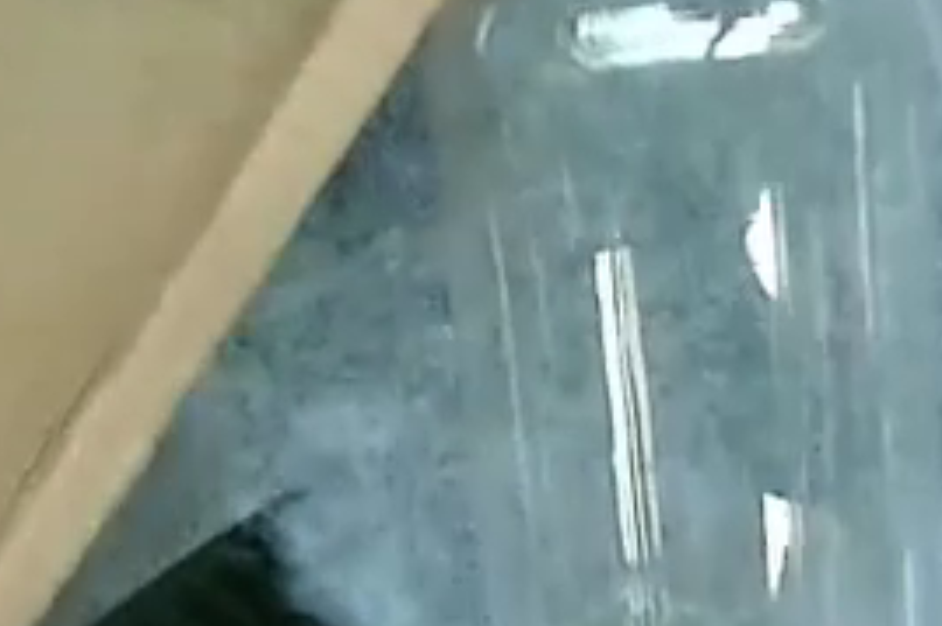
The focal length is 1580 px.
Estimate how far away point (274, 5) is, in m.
0.159
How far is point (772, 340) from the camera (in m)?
0.169
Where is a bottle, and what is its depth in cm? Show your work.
Location: (674, 92)
Opposite edges: (472, 350), (928, 300)
Apparent span = √((928 - 472)² + (350 - 300)²) = 459 px
Real span ≈ 4.9 cm
Distance = focal length × real span / apparent span = 1580 × 4.9 / 459 = 16.9 cm
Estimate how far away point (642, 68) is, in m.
0.162
